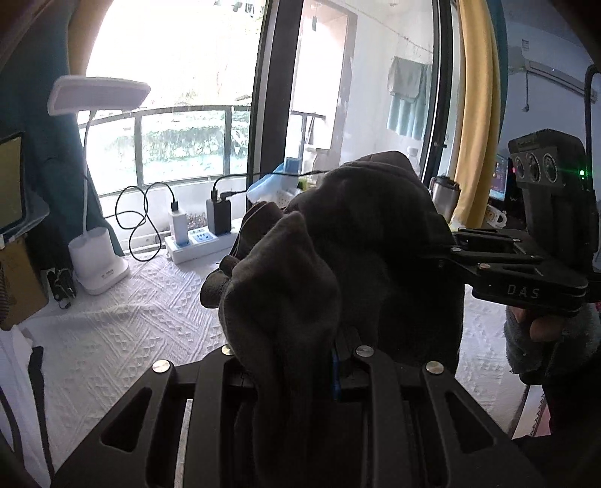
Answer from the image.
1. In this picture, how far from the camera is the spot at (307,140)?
~208.3 centimeters
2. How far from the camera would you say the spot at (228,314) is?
~7.8 centimeters
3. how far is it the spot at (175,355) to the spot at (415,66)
~213.5 centimeters
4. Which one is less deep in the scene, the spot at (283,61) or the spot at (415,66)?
The spot at (283,61)
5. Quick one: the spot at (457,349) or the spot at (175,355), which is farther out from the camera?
The spot at (175,355)
